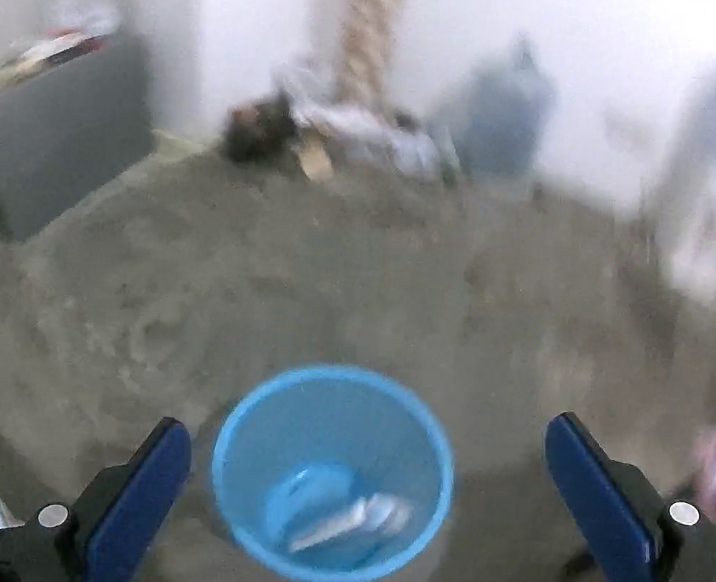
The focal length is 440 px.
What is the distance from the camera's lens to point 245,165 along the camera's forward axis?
3.945 feet

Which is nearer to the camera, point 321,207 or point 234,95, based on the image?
point 321,207

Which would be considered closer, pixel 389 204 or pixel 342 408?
pixel 342 408

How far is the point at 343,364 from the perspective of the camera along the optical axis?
0.737 meters

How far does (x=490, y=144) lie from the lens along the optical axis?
1.219m

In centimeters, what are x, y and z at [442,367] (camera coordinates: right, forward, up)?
(14.5, 74.6, -13.2)

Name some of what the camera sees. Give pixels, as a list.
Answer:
- boxes [351,522]

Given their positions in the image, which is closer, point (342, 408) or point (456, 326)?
point (342, 408)

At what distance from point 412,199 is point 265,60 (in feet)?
2.418

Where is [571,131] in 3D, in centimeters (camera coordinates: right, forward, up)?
(67.7, 123.0, 51.4)

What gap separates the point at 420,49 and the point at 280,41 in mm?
481

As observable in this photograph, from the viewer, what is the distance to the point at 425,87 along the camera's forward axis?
53.91 inches

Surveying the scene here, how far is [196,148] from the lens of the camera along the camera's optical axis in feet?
4.111

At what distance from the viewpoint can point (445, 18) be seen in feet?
3.912

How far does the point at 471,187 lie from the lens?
121.3 centimetres

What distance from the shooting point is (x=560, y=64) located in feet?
3.685

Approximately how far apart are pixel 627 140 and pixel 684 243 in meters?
0.372

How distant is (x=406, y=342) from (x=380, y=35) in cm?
97.7
